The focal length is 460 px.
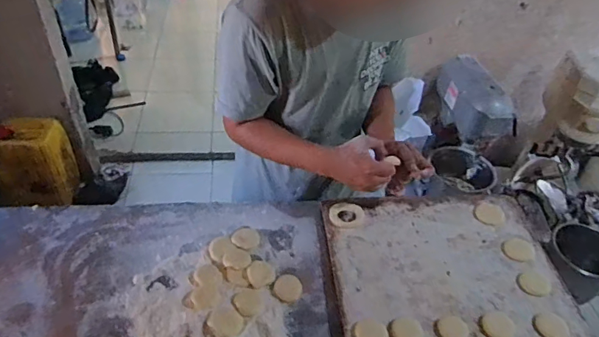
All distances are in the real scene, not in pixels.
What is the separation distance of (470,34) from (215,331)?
154.9 cm

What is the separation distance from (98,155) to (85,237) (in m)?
1.361

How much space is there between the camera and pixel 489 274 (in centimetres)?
85.5

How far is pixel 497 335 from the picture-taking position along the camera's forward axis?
2.487 ft

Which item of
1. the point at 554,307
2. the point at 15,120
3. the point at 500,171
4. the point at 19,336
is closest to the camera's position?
the point at 19,336

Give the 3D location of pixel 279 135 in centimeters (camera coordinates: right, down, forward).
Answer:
(-4.0, -6.6, 90.6)

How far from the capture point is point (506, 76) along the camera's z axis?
6.401 feet

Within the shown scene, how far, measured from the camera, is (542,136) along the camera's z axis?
2.026 metres

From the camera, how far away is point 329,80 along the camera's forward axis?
0.900 meters

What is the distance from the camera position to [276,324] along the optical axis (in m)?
0.761

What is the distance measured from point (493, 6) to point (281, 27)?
1292 millimetres

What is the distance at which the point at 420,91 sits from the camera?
1869mm

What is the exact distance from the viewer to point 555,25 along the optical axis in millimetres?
1799

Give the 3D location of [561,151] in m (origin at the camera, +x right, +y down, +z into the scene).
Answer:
(1.168, -0.076, 2.056)

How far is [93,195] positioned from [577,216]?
2.222 m

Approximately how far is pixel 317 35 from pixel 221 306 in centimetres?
50.6

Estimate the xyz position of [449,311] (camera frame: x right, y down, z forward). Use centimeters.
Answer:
(25.9, 24.7, 78.9)

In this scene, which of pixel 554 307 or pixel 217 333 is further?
pixel 554 307

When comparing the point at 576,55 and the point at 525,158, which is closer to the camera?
the point at 576,55

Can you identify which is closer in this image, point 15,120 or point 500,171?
point 15,120

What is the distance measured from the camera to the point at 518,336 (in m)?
0.762

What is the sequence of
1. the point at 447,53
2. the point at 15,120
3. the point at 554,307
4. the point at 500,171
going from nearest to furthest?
the point at 554,307 → the point at 15,120 → the point at 447,53 → the point at 500,171

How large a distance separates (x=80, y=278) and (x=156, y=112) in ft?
5.775
